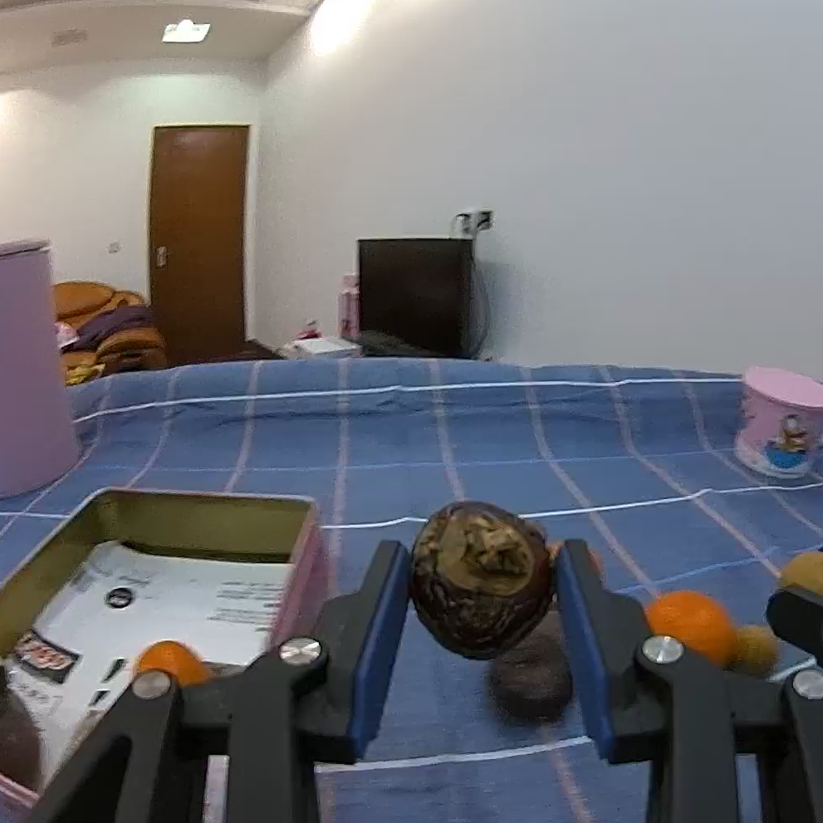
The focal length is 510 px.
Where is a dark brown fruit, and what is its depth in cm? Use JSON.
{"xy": [484, 583], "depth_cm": 11.2}
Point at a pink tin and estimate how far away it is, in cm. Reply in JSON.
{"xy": [788, 410], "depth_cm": 40.0}
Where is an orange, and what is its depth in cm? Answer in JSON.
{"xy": [692, 617], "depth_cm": 20.0}
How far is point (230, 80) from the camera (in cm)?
324.3
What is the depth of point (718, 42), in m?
0.92
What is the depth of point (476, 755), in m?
0.17
